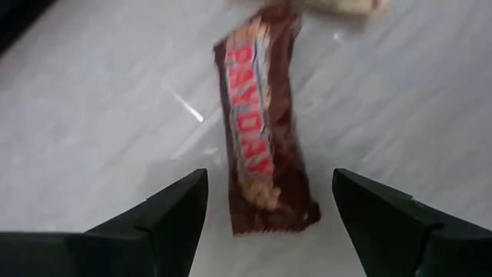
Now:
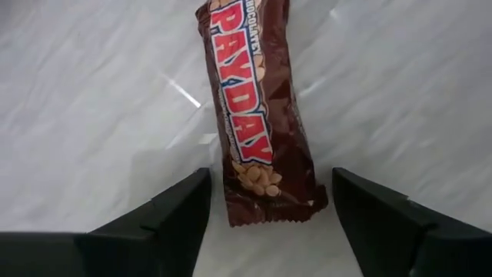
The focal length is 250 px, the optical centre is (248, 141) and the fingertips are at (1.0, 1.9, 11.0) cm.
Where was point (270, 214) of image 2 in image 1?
[269, 224]
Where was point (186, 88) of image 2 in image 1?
[199, 109]
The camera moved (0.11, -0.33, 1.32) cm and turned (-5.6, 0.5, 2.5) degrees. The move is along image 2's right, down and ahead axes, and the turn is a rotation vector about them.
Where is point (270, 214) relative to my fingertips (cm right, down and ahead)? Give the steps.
Match in image 1: (269, 224)
Lens distortion: small
Corrected for the turn = (269, 224) rotated by (5.6, -0.5, -2.5) degrees = (269, 197)
Parallax in y = 197 - 214 = -17 px
Pixels from centre = 197 - 141 = 56 px
Depth = (focal length * move down - pixels from centre * move ahead) / parallax = (250 * (-0.33) - 56 * 1.32) / (-17) = (-82.5 - 73.92) / (-17) = -156.42 / (-17) = 9.2 cm
Right of the camera = (x - centre x) * depth / focal length = (270 - 248) * 9.2 / 250 = 0.8 cm
Down from the camera = (y - centre y) * depth / focal length = (214 - 141) * 9.2 / 250 = 2.7 cm
From the fingertips = (right, down, depth) - fingertips = (0.8, 2.7, 9.2) - (1.0, 1.9, 11.0) = (-0.2, 0.8, -1.8) cm
Would closing now pinch that exact spot? yes
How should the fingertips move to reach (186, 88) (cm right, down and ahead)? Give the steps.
Match in image 1: (199, 109)
Lens distortion: small
Corrected for the turn = (199, 109) rotated by (5.6, -0.5, -2.5) degrees = (194, 86)
Parallax in x = 194 - 186 = 8 px, too small to triangulate
Depth ~ 9.6 cm
Right of the camera = (x - centre x) * depth / focal length = (186 - 248) * 9.6 / 250 = -2.4 cm
Down from the camera = (y - centre y) * depth / focal length = (88 - 141) * 9.6 / 250 = -2.0 cm
From the fingertips = (right, down, depth) - fingertips = (-2.4, -2.0, 9.6) - (1.0, 1.9, 11.0) = (-3.4, -3.9, -1.4) cm
Would closing now pinch that exact spot? no
